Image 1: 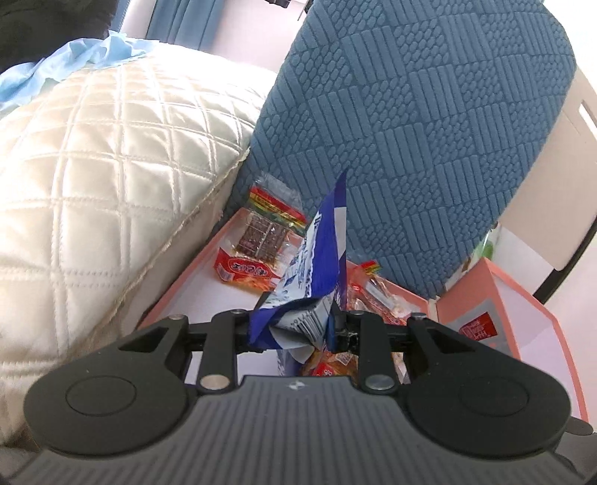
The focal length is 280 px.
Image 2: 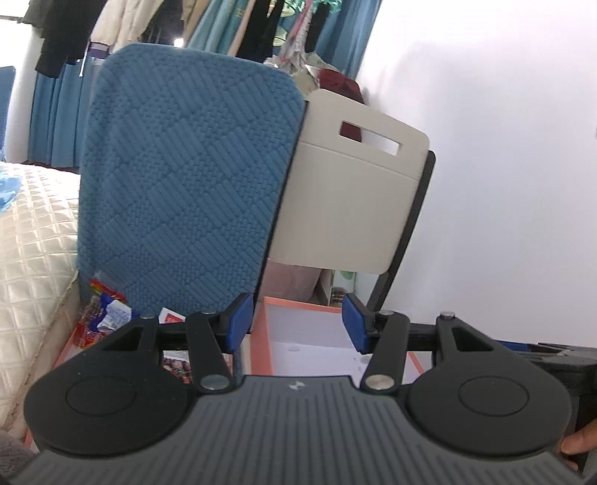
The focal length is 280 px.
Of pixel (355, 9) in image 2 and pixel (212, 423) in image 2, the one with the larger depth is pixel (355, 9) in image 2.
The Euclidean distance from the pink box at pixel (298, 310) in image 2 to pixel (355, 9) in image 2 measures 1.973 meters.
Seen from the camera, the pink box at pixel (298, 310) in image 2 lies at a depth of 0.560 meters.
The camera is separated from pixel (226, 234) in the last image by 0.474 meters.
